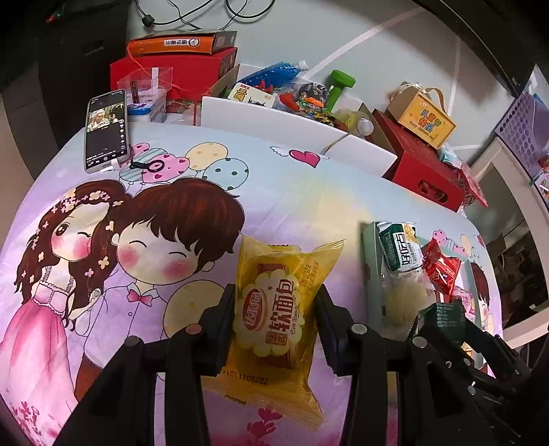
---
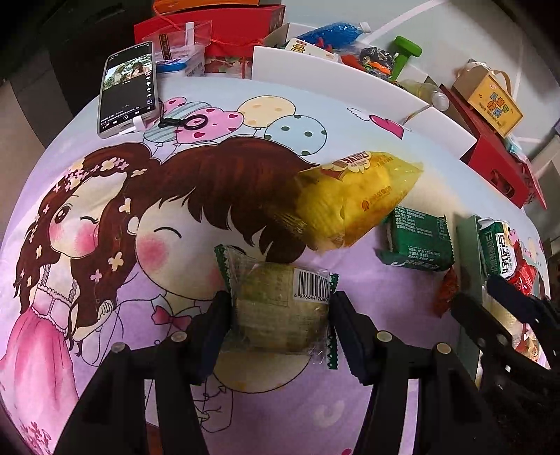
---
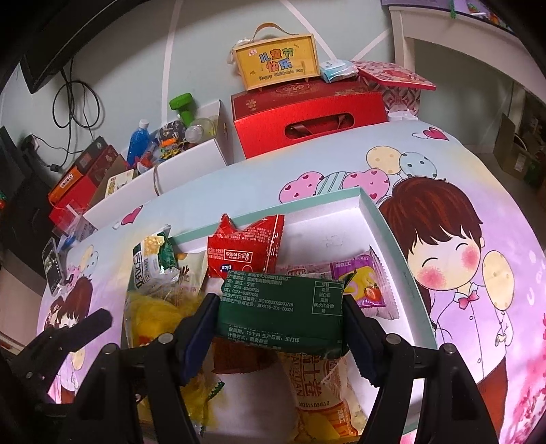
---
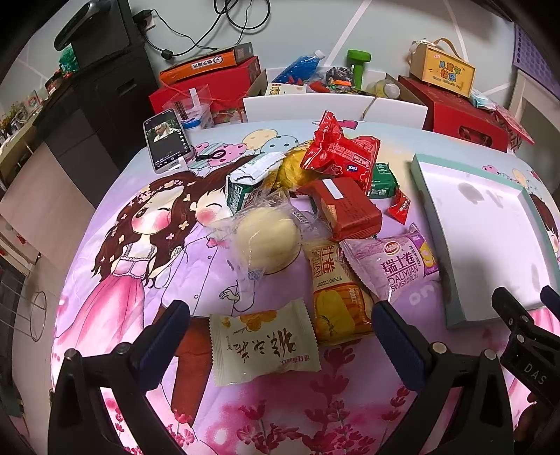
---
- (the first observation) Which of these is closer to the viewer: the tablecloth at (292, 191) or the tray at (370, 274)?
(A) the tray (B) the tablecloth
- (A) the tray
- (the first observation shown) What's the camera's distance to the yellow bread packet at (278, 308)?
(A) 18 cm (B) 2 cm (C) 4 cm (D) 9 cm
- (D) 9 cm
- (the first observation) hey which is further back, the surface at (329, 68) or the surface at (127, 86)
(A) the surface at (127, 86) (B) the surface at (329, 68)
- (B) the surface at (329, 68)
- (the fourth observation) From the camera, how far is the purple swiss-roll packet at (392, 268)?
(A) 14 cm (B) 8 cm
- (A) 14 cm
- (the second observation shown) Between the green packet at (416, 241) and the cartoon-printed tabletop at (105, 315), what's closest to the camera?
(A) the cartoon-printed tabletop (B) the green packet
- (A) the cartoon-printed tabletop
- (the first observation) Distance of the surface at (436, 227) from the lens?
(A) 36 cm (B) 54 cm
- (A) 36 cm
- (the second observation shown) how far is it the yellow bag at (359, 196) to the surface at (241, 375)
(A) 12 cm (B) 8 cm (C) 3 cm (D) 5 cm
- (A) 12 cm
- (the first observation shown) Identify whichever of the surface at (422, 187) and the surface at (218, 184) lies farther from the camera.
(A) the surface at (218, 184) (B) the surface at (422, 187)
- (B) the surface at (422, 187)
